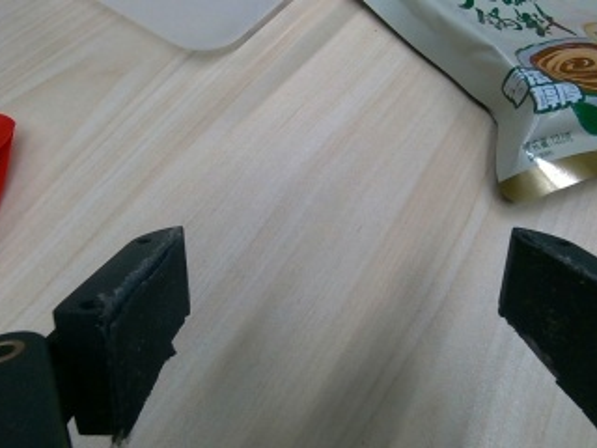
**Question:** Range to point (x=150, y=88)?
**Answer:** The estimated depth of point (x=150, y=88) from the camera is 0.173 m.

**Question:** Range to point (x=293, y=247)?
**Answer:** The estimated depth of point (x=293, y=247) from the camera is 0.141 m.

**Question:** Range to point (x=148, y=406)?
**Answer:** The estimated depth of point (x=148, y=406) from the camera is 0.118 m.

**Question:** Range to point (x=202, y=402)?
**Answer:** The estimated depth of point (x=202, y=402) from the camera is 0.119 m.

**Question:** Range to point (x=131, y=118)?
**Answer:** The estimated depth of point (x=131, y=118) from the camera is 0.165 m.

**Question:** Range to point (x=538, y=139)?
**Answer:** The estimated depth of point (x=538, y=139) from the camera is 0.143 m.

